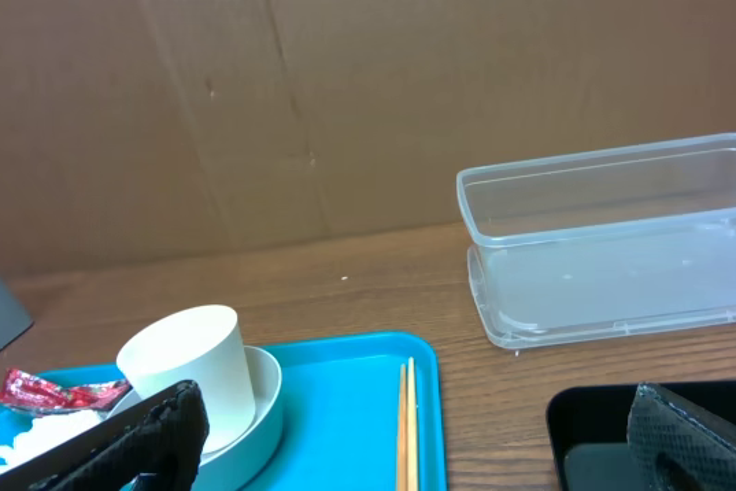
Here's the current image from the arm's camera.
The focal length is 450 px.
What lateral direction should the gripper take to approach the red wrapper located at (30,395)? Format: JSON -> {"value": "left"}
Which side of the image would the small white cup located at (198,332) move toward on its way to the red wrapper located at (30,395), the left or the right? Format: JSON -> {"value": "left"}
